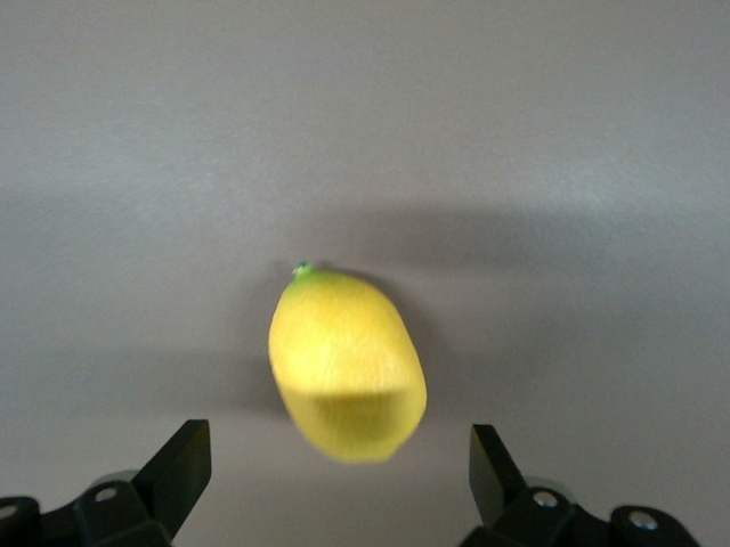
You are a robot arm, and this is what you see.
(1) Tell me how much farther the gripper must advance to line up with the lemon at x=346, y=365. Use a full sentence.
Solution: Moving straight along its axis, the tool tip reaches the level of the lemon at x=346, y=365 after 1.5cm.
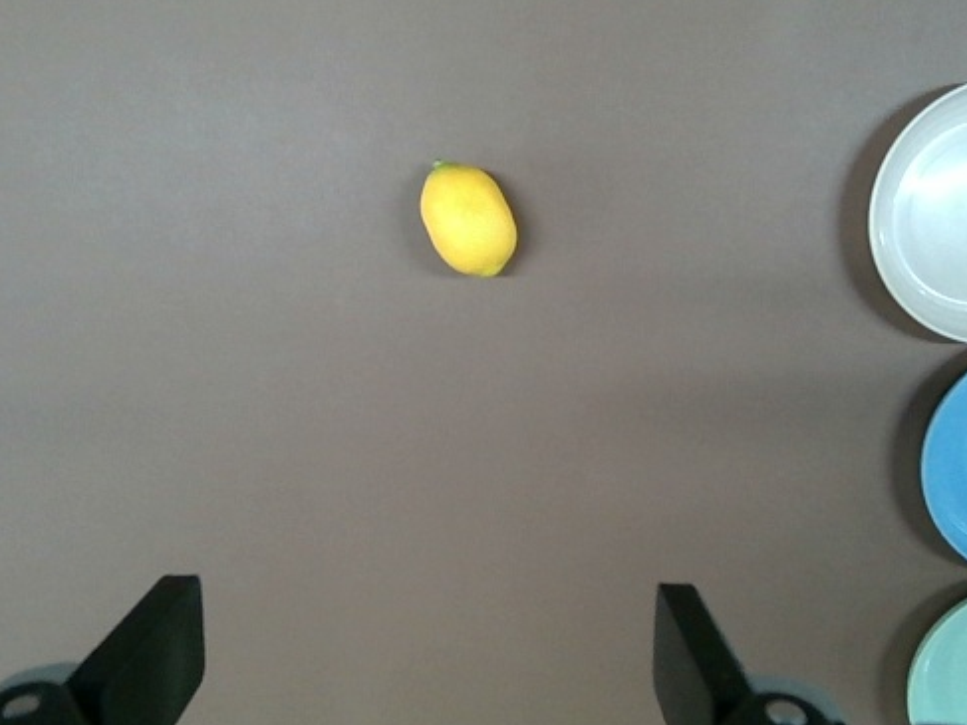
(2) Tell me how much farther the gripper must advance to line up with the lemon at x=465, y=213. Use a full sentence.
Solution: Moving straight along its axis, the tool tip reaches the level of the lemon at x=465, y=213 after 39.1cm.
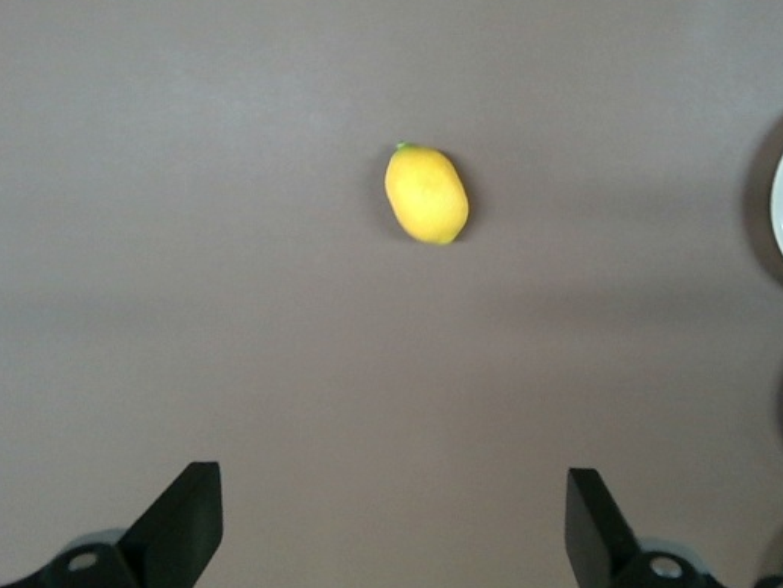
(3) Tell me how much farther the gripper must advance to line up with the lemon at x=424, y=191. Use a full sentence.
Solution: Moving straight along its axis, the tool tip reaches the level of the lemon at x=424, y=191 after 32.1cm.
